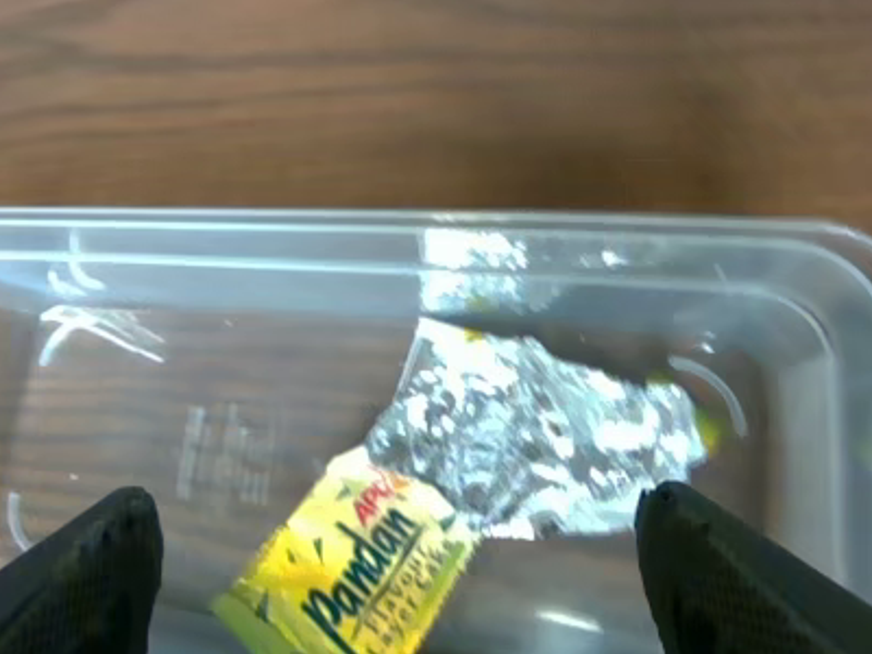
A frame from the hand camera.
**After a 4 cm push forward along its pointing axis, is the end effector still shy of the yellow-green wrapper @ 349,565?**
Yes

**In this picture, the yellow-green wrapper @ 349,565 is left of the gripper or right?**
Left

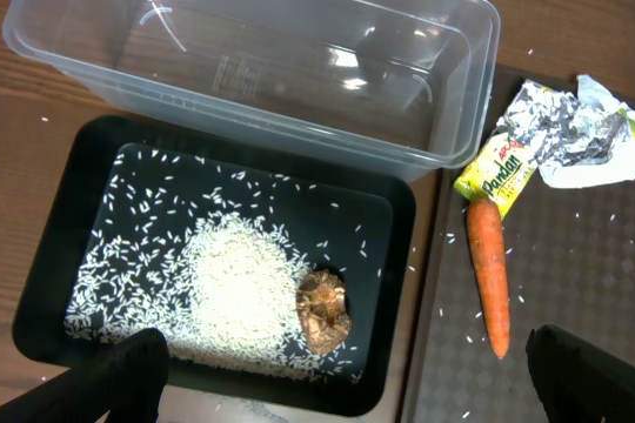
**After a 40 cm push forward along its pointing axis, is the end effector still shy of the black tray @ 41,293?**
No

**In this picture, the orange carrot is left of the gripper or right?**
Right

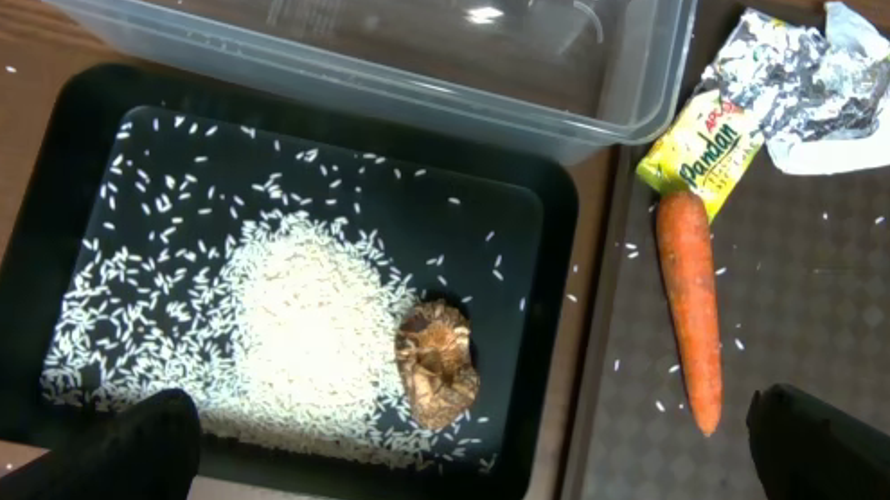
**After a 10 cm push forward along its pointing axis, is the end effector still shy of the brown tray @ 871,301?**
Yes

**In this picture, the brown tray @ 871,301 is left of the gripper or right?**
Right

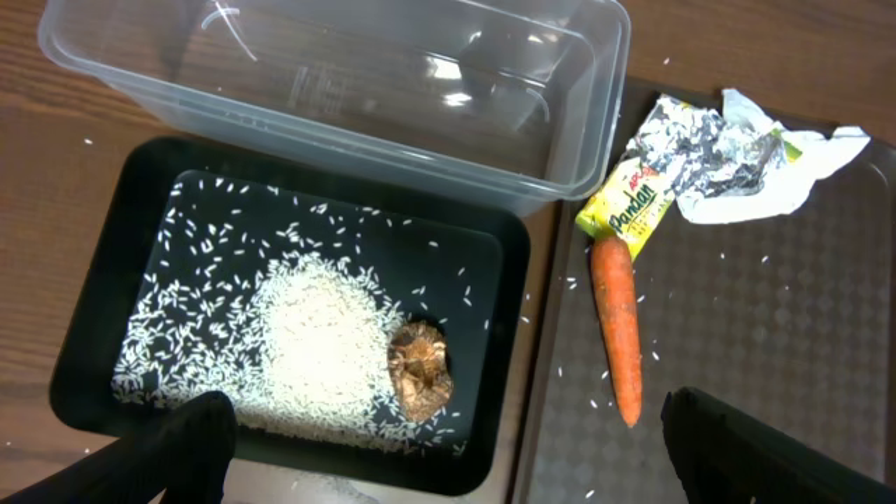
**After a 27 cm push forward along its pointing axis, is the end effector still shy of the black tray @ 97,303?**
No

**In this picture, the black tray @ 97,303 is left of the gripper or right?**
Left

